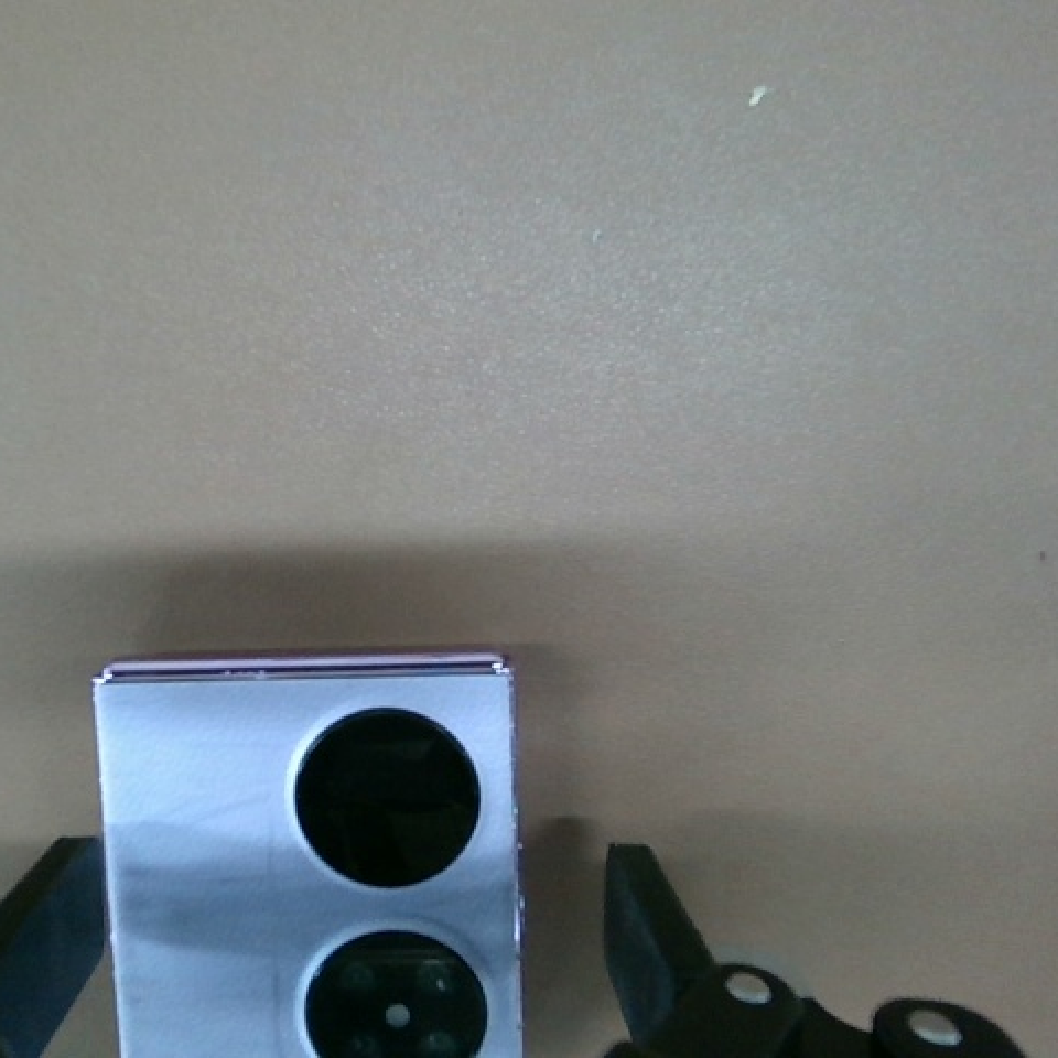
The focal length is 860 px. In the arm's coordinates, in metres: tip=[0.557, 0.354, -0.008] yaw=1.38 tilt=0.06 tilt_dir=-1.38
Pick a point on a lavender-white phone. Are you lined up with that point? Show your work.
Lavender-white phone: pixel (309, 858)
Spot straight below the gripper: (356, 861)
Offset right in the image ≈ -0.005 m
Offset up in the image ≈ 0.009 m
Image right, in the arm's axes = (cos(yaw), sin(yaw)) = (cos(1.38), sin(1.38)) = (0.190, 0.982)
Image up, in the arm's axes = (-sin(yaw), cos(yaw)) = (-0.982, 0.190)
Move = offset right × image right + offset up × image up = -0.005 × (0.190, 0.982) + 0.009 × (-0.982, 0.190) = (-0.010, -0.003) m
New position = tip + move = (0.557, 0.354) + (-0.010, -0.003) = (0.547, 0.351) m
Length of the move = √((-0.010)² + (-0.003)²) = 0.010 m
Lined up (within 0.02 m)? 0.010 < 0.02, so yes
